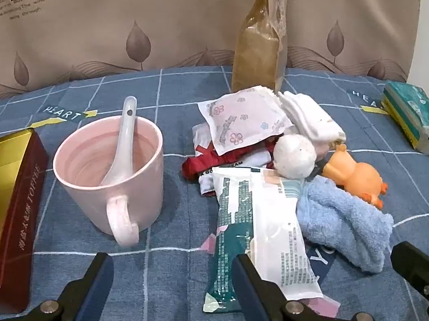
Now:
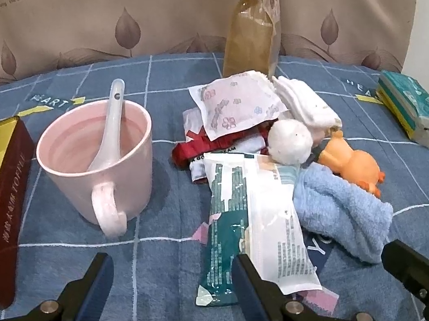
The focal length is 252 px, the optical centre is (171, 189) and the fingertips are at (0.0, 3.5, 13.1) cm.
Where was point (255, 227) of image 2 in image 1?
[259, 239]
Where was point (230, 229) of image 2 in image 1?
[236, 240]
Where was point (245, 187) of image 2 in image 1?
[251, 200]
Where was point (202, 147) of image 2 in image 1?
[211, 162]
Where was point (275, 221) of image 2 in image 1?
[279, 233]
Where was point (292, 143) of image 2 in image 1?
[296, 158]
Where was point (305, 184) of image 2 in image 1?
[309, 197]
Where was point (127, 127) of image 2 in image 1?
[139, 142]
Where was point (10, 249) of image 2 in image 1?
[25, 256]
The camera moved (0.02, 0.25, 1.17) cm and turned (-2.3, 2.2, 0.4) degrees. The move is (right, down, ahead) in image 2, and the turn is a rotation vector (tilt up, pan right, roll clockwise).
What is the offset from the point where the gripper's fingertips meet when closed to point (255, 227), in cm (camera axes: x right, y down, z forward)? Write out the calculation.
In image 1: (259, 239)
Lens distortion: small
With the camera's turn undone = (259, 239) rotated by (2.3, -2.2, -0.4) degrees = (248, 227)
Shift in x = 248 − 255 = -7 px, too small to triangulate
Depth by eye ≈ 17.3 cm
Right of the camera ≈ 6.0 cm
Down from the camera ≈ 2.8 cm
Offset = (right, down, depth) − fingertips = (6.0, 2.8, 17.3) − (0.0, 3.5, 13.1) = (6.0, -0.7, 4.2) cm
Between the fingers? no
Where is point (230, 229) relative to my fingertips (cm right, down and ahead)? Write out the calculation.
In image 1: (236, 240)
Lens distortion: small
With the camera's turn undone = (236, 240) rotated by (2.3, -2.2, -0.4) degrees = (226, 229)
Shift in x = 226 − 230 = -4 px, too small to triangulate
Depth by eye ≈ 18.0 cm
Right of the camera = (x − centre x) × depth ÷ focal length = (230 − 171) × 18.0 ÷ 252 = 4.2 cm
Down from the camera = (y − centre y) × depth ÷ focal length = (229 − 189) × 18.0 ÷ 252 = 2.9 cm
Offset = (right, down, depth) − fingertips = (4.2, 2.9, 18.0) − (0.0, 3.5, 13.1) = (4.2, -0.6, 4.9) cm
Between the fingers? no
